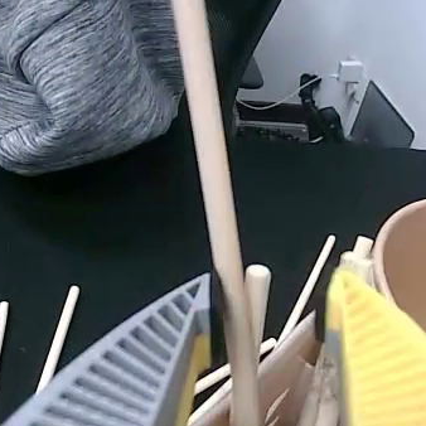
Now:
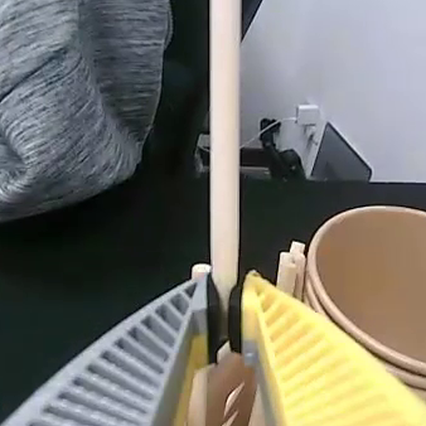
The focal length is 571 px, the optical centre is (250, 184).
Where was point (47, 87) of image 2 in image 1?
[77, 32]
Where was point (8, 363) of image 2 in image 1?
[35, 323]
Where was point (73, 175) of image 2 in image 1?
[104, 129]
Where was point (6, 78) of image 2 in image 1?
[35, 21]
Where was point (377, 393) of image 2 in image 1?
on the gripper
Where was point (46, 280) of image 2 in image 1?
[76, 237]
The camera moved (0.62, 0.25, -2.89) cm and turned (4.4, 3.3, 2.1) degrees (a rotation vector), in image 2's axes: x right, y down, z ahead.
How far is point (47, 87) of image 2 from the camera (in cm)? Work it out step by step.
Match in image 1: (77, 32)
Lens distortion: small
With the camera's turn undone = (77, 32) rotated by (-4.4, -3.3, -2.1) degrees = (39, 83)
Disparity in x = 39 - 47 = -8 px, too small to triangulate
Estimated depth ≈ 38.1 cm
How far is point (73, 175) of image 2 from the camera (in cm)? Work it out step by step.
Match in image 1: (104, 129)
Lens distortion: small
With the camera's turn undone = (104, 129) rotated by (-4.4, -3.3, -2.1) degrees = (68, 179)
Disparity in x = 68 - 73 = -5 px, too small to triangulate
Estimated depth ≈ 40.6 cm
